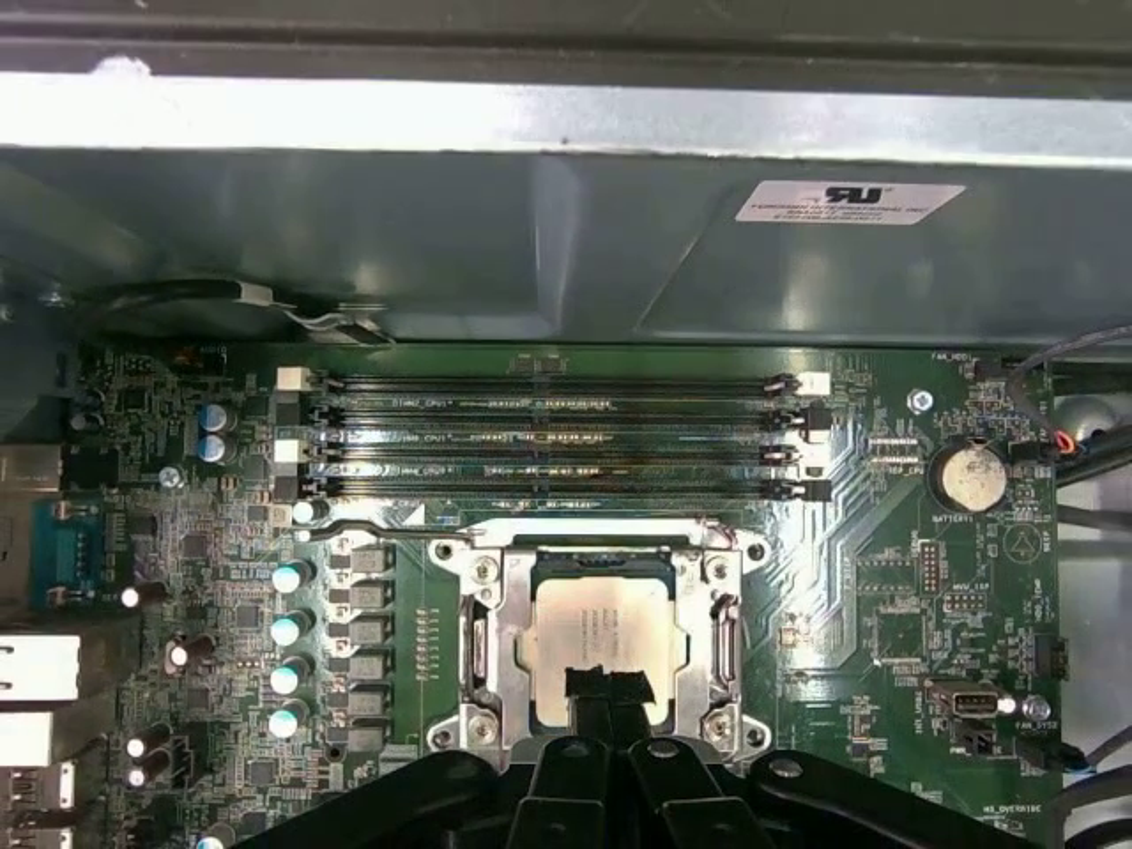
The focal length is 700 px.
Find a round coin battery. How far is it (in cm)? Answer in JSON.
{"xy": [968, 474], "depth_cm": 21.3}
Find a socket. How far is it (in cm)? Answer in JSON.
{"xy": [473, 642], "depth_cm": 20.8}
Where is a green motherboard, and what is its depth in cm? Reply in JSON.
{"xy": [885, 619], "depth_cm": 21.7}
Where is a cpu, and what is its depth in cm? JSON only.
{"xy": [593, 623], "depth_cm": 20.6}
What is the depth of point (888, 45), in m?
0.066
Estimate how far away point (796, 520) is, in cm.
21.7
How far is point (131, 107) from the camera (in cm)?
6.5
